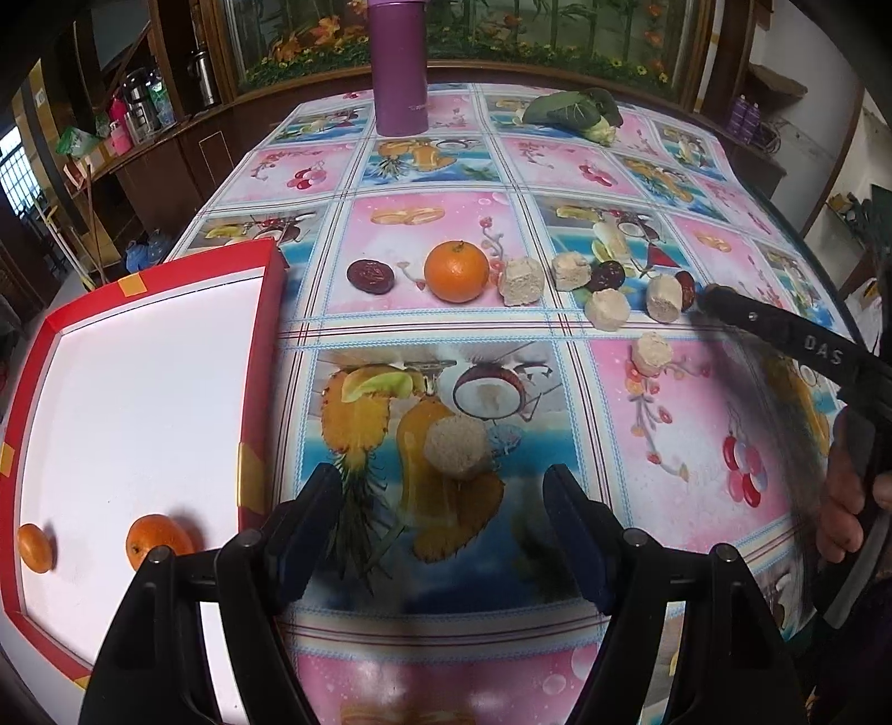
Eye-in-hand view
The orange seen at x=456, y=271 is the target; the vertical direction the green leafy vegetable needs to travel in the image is down.
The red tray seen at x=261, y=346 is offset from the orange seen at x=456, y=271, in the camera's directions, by 9.3 centimetres left, 4.0 centimetres down and 2.4 centimetres back.
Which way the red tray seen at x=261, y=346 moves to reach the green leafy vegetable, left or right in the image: right.
